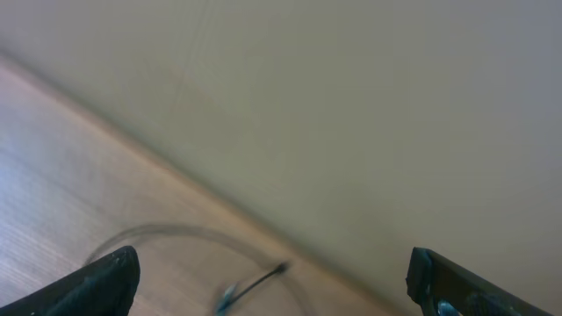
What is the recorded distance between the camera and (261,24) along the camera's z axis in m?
0.220

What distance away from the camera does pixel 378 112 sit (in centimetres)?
23.5

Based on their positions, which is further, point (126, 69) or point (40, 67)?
point (40, 67)

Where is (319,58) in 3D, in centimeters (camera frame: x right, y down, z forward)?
(3.2, -7.7, 22.2)

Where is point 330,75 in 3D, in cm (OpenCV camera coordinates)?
(4.2, -6.6, 22.8)

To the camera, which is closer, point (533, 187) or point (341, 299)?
point (533, 187)

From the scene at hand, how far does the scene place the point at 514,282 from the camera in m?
0.308

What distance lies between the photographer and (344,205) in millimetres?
321

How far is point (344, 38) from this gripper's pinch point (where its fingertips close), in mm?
171

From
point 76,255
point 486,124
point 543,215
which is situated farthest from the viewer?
point 76,255

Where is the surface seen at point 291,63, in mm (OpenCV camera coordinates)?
(11, -77, 233)

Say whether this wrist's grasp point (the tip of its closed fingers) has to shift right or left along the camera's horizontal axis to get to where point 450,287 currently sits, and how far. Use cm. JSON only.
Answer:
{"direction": "right", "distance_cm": 4.6}

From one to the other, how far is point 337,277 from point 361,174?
0.186m

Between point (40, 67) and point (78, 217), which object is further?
point (40, 67)

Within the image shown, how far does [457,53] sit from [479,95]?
36 mm

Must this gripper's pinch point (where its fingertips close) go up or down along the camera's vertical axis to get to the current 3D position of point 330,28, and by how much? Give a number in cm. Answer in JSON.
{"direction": "up", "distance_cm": 12.8}

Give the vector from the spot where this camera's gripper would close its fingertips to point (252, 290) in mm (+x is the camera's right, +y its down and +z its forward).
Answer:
(-30, 119, 233)

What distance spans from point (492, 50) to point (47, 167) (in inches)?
15.93

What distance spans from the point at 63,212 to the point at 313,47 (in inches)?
11.22

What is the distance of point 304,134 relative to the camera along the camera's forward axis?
276 mm

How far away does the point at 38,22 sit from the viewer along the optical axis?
298 mm

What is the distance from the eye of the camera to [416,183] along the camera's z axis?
0.877 ft

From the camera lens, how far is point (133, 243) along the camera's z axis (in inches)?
11.64

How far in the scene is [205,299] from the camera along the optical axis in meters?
0.299

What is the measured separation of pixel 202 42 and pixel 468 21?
0.653ft

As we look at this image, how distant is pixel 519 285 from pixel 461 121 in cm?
22.9

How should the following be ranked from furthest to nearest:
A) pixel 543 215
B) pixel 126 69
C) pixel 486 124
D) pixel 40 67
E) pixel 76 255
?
pixel 40 67 → pixel 126 69 → pixel 76 255 → pixel 543 215 → pixel 486 124
